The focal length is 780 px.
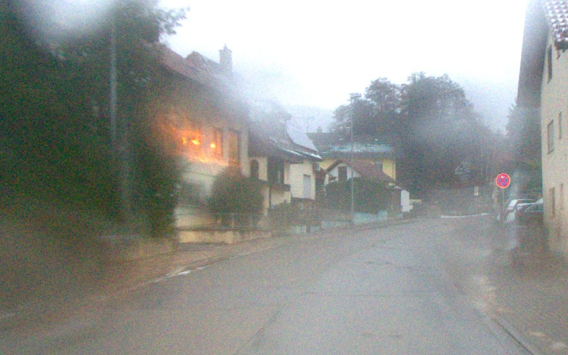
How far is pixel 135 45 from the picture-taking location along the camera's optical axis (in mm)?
21147

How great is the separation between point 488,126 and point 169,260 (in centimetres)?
1760

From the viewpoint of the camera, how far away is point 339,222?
47.4m

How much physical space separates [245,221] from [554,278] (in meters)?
18.8

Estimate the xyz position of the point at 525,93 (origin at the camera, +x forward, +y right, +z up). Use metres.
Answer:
(33.72, 10.58, 3.51)

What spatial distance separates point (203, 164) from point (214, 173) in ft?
3.80

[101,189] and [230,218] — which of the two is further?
[230,218]

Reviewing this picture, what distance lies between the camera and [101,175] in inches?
821

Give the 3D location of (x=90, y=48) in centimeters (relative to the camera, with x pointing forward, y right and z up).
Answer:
(2103, -497, 317)

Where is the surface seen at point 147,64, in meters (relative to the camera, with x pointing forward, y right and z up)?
(21.70, -3.63, 2.89)

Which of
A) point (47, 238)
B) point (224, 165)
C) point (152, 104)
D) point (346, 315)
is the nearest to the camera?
point (346, 315)

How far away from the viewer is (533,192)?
3291 centimetres

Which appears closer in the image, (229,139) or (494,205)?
(494,205)

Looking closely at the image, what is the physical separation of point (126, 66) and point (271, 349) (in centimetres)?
1528

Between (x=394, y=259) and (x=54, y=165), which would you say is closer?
(x=54, y=165)

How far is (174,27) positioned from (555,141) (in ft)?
50.5

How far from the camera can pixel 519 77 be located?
33229mm

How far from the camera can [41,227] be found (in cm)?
1997

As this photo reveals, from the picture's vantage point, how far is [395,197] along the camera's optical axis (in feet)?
214

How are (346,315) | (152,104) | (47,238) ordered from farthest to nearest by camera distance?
(152,104), (47,238), (346,315)

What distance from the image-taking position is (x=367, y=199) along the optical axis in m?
54.1

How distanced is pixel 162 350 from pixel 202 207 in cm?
2588

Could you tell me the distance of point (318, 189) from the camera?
52057 mm
